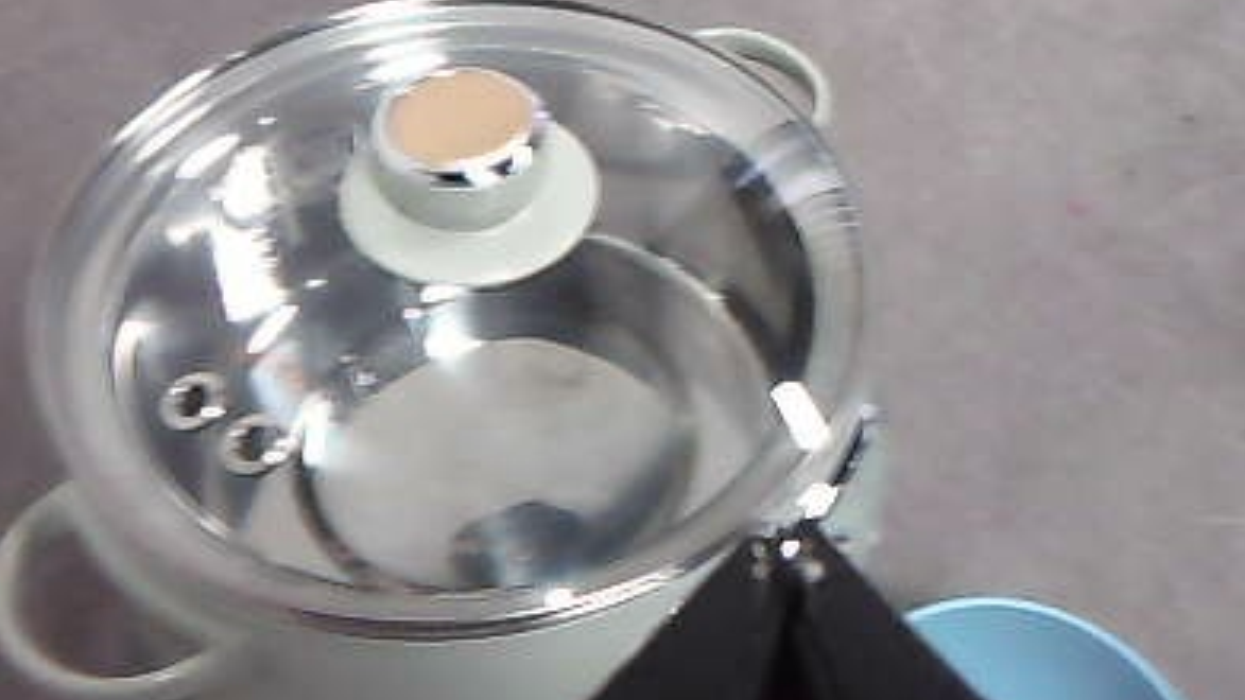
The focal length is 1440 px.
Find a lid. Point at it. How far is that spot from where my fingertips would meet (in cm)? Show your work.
Where the fingertips would meet: at (795, 625), depth: about 12.3 cm
Lid: at (447, 316), depth: about 50.9 cm
Ahead = object depth - fingertip depth = 50.9 - 12.3 = 38.6 cm
Right of the fingertips: about -12.0 cm
Down from the fingertips: about -1.6 cm
Total distance = sqrt(ahead^2 + right^2 + down^2) = sqrt(38.6^2 + (-12.0)^2 + (-1.6)^2) = 40.5 cm
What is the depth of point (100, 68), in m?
0.66
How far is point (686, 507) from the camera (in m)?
0.48
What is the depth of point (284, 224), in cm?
46.2
